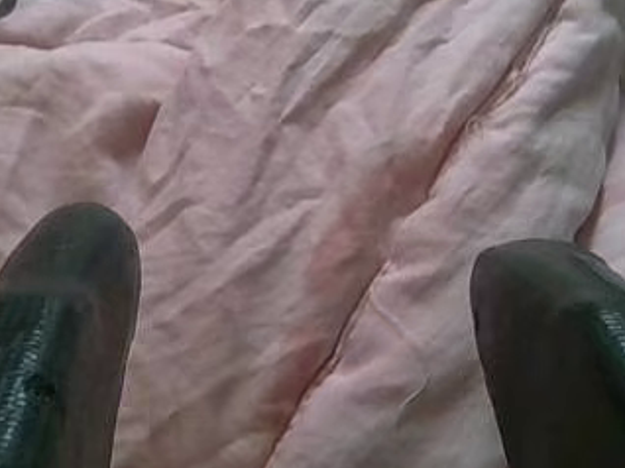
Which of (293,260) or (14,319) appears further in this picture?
(293,260)

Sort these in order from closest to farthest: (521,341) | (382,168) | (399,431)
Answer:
(521,341)
(399,431)
(382,168)

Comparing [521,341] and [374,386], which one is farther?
[374,386]

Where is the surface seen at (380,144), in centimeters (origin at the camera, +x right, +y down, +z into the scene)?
(1.7, -2.3, 20.0)

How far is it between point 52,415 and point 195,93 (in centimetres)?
16.4

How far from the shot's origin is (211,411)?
0.175 meters

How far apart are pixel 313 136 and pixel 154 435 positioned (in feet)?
0.272

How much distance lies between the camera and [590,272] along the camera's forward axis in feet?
0.279

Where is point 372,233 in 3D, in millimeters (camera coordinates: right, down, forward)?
(14, 0, 190)

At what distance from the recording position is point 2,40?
0.244m

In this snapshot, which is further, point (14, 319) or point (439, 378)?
point (439, 378)

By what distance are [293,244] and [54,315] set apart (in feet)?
0.395

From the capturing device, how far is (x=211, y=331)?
0.595ft

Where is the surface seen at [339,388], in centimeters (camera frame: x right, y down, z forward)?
(0.5, 3.4, 17.5)

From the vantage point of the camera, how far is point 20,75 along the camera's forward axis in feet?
0.732

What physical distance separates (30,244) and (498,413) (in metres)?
0.061

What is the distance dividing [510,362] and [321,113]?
0.403 ft

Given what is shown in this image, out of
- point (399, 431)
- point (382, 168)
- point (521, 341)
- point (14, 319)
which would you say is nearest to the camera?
point (14, 319)

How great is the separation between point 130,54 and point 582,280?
0.604ft

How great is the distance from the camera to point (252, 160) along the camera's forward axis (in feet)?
0.657

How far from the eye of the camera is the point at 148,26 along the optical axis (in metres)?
0.250

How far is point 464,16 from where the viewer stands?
0.730ft

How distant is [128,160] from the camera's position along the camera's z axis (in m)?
0.216
